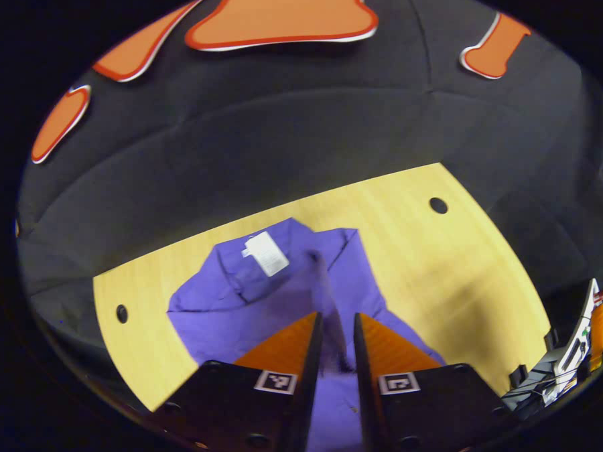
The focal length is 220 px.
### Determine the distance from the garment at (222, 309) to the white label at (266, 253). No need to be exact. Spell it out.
Seventeen centimetres

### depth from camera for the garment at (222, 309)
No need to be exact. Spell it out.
Thirty-nine centimetres

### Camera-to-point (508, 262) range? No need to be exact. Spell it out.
Thirty-seven centimetres

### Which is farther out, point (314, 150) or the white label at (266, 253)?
The white label at (266, 253)

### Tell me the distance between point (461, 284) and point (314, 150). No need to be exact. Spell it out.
Forty-four centimetres

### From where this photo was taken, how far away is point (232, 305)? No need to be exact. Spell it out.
Thirty-nine centimetres

